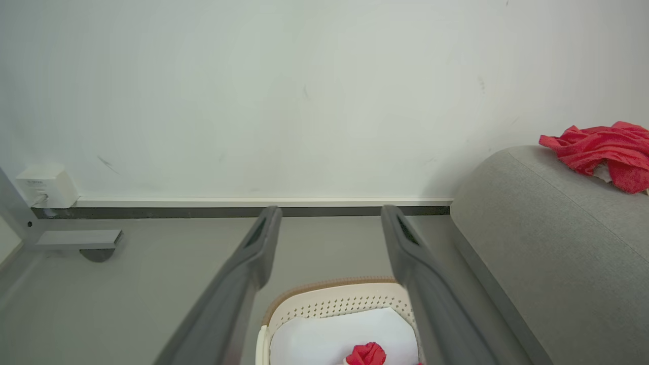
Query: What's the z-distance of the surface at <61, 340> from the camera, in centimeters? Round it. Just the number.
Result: 43
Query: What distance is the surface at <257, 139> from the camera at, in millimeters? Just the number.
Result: 603
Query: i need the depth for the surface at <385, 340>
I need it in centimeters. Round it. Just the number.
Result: 45
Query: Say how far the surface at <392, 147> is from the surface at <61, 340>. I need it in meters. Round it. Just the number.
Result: 0.83
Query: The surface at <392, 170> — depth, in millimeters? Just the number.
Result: 722
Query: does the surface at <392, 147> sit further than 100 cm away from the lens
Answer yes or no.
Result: no
